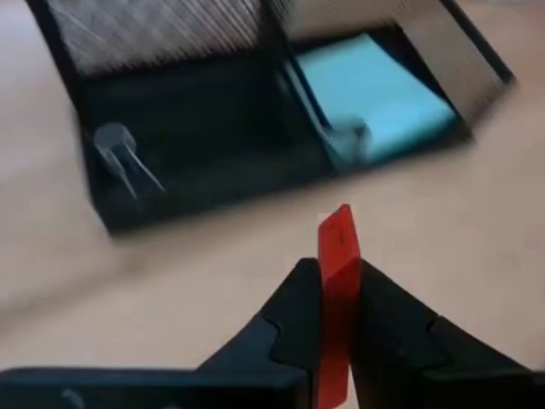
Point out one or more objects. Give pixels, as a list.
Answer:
- black mesh organizer (234, 115)

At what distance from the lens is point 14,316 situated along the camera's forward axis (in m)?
0.197

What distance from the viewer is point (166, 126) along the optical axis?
0.252 metres

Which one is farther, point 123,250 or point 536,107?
point 536,107

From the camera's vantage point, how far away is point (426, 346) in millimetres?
62

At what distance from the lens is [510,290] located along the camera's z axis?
0.764 feet

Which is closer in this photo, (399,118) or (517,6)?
(399,118)

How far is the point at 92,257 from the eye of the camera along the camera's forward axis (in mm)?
215

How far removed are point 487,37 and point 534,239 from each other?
17.4 cm

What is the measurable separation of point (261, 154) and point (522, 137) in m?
0.180

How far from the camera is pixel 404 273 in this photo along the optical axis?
231 mm

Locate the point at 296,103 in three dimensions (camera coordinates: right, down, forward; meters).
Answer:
(0.015, -0.063, 0.270)

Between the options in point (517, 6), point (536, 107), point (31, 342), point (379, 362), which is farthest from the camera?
point (517, 6)

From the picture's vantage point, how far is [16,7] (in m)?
0.290

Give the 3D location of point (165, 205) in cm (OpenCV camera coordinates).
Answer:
(-5.4, 0.1, 22.1)

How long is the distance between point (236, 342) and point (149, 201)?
16.6 cm

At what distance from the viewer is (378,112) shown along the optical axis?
265 mm

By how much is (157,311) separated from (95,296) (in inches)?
1.18
